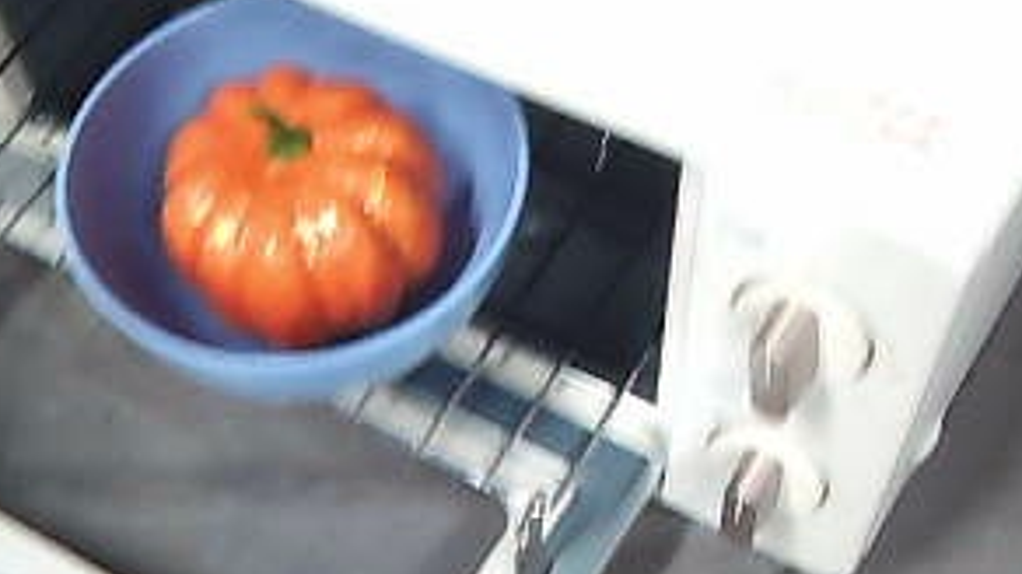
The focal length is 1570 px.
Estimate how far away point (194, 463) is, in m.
0.561
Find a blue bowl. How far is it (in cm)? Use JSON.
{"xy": [246, 33], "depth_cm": 47.5}
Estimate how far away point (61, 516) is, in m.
0.554
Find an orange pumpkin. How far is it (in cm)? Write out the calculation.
Pixel: (302, 225)
Edge pixels: (212, 303), (390, 109)
Apparent span = √((390 - 212)² + (303 - 109)²) = 263 px
Actual span ≈ 7.5 cm
Depth = focal length × actual span / apparent span = 1570 × 7.5 / 263 = 44.8 cm
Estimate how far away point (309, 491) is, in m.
0.552
